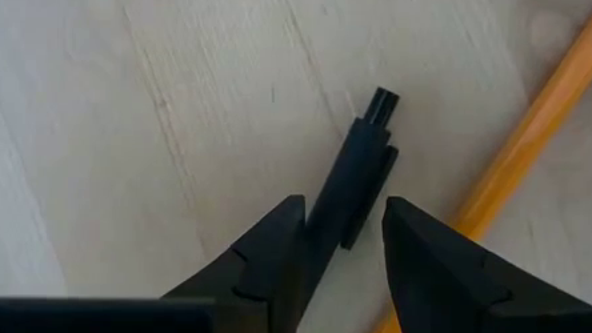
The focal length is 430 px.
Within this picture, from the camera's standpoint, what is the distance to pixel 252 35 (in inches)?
4.45

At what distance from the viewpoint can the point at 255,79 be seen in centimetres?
11.5

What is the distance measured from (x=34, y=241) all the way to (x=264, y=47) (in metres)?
0.091

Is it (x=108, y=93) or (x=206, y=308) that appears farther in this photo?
(x=108, y=93)

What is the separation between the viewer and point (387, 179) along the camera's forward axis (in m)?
0.112

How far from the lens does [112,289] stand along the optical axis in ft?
0.427

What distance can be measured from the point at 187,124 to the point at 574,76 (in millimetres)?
98

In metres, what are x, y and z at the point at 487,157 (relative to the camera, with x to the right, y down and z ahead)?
(0.048, -0.002, 0.108)

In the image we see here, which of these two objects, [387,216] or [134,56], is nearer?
[387,216]

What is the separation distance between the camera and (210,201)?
0.121m

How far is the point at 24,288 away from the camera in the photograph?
135 millimetres

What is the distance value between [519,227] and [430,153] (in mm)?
29

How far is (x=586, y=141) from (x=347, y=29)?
65 mm

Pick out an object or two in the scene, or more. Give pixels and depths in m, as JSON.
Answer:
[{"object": "orange pencil", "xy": [516, 153], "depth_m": 0.103}, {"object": "black pen", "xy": [359, 172], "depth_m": 0.109}]

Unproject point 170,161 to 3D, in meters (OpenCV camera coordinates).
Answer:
(-0.035, -0.001, 0.122)

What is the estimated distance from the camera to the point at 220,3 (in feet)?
0.372

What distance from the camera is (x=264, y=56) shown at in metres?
0.113

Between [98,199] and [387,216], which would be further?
[98,199]
